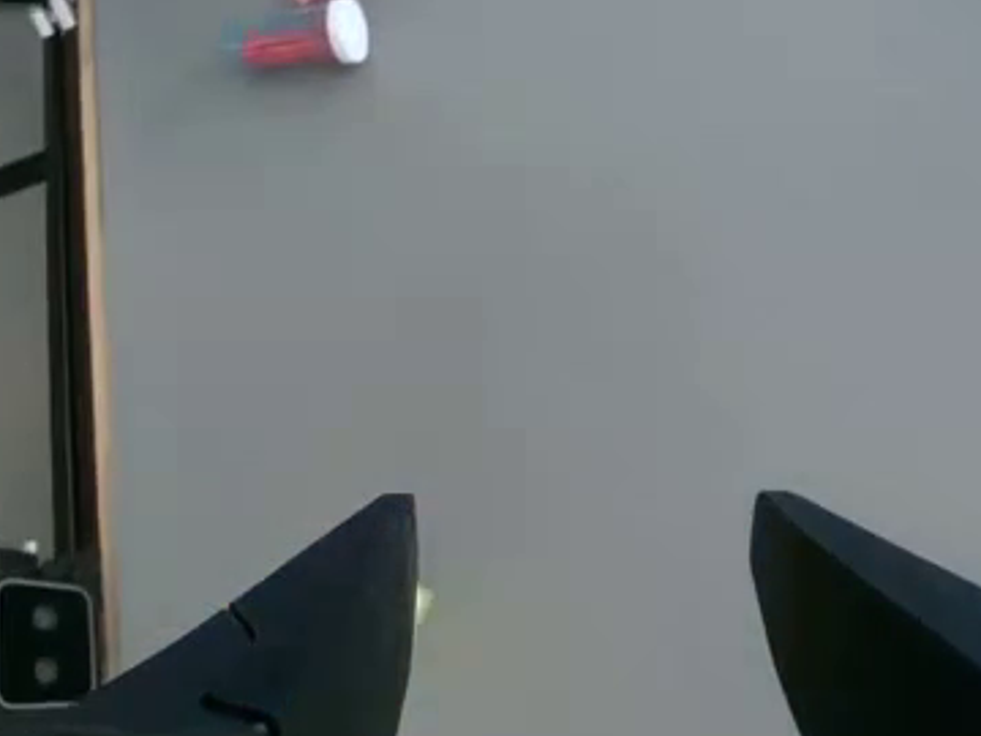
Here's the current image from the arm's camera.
planar end effector move to the white cap located at (347, 23) ... Left 3.3 in; up 2.9 in.
